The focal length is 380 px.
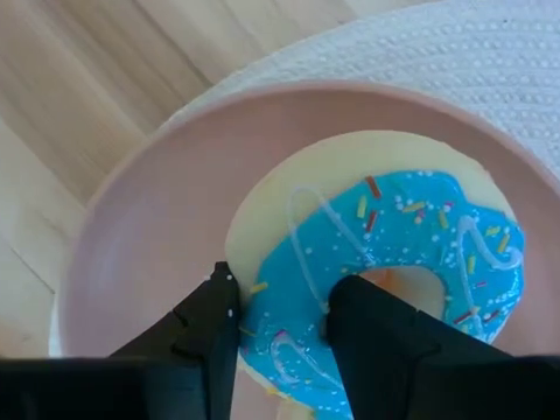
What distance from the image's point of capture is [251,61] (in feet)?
0.459

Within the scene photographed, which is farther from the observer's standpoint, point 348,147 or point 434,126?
point 434,126

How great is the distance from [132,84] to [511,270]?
0.455 ft

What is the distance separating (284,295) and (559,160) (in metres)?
0.117

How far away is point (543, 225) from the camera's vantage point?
127mm

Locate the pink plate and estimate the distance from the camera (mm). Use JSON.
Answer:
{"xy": [139, 233], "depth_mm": 141}

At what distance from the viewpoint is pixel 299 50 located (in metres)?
0.137

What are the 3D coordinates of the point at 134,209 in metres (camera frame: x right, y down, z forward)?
(-0.053, 0.000, 0.134)

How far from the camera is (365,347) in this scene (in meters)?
0.077

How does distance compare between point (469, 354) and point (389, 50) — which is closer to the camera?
point (469, 354)

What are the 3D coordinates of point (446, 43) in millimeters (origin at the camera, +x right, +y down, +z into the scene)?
(56, -56, 134)

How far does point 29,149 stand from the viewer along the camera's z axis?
0.503 feet

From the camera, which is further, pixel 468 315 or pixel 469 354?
pixel 468 315

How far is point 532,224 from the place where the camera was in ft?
0.422

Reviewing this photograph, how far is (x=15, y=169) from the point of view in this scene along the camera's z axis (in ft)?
0.511

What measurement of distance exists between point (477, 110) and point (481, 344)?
0.326ft

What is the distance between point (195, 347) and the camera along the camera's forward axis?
2.38 inches
